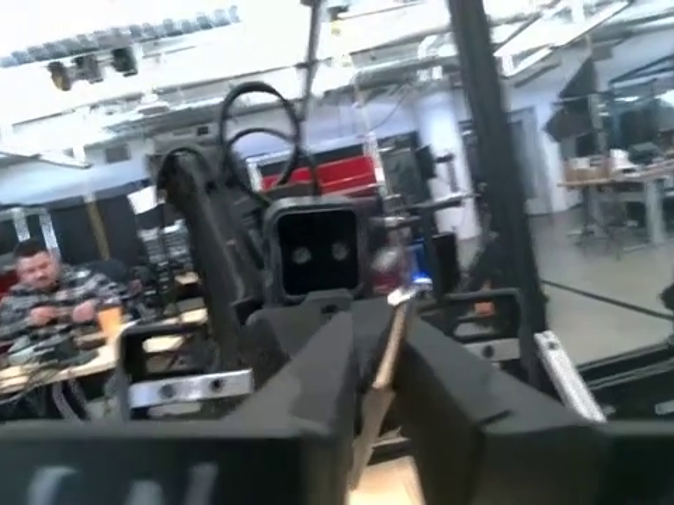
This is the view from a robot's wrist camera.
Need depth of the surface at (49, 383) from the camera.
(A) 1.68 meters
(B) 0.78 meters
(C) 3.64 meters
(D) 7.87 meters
A

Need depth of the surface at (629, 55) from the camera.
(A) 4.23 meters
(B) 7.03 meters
A

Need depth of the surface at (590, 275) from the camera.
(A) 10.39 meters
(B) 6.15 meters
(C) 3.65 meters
C

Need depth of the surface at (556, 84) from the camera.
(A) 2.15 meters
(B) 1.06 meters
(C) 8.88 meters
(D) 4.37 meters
D

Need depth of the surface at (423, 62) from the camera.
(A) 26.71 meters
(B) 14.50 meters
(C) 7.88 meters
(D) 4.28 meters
D

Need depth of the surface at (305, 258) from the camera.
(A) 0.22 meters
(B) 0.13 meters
A

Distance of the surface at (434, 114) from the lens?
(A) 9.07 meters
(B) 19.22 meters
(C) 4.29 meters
C

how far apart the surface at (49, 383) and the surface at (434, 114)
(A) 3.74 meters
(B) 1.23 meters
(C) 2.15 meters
A

